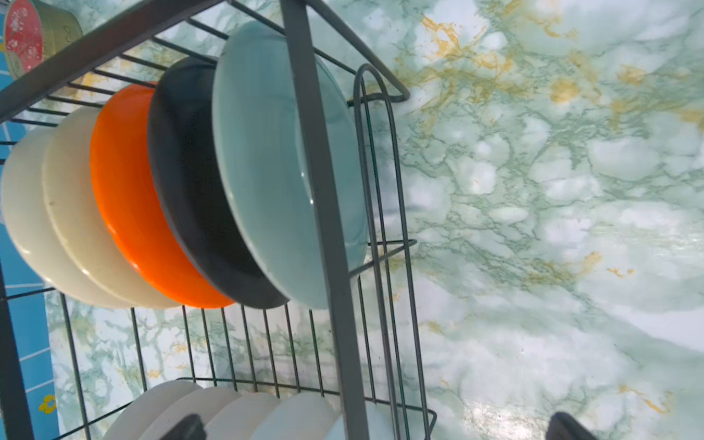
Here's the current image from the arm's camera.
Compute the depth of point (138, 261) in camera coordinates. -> 19.5 cm
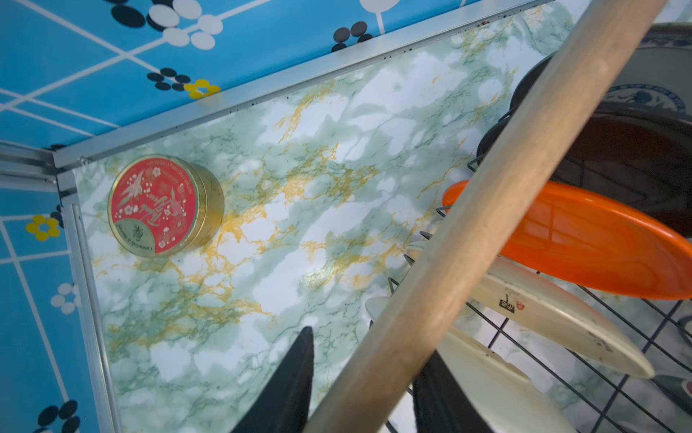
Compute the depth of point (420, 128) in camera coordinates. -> 27.3 cm
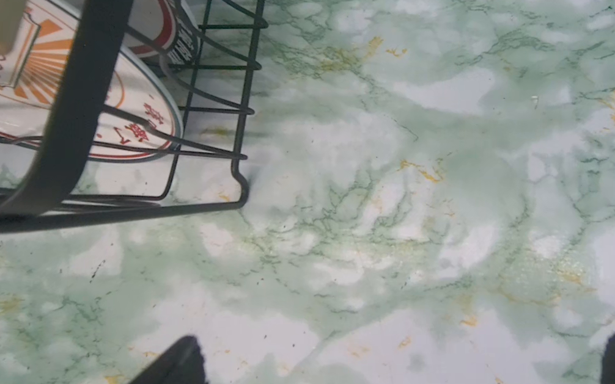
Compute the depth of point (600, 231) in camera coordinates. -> 20.9 cm
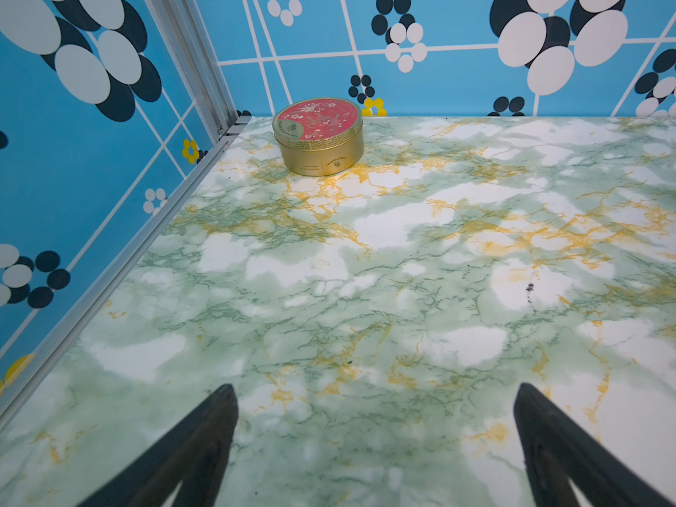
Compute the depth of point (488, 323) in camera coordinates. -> 18.3 cm
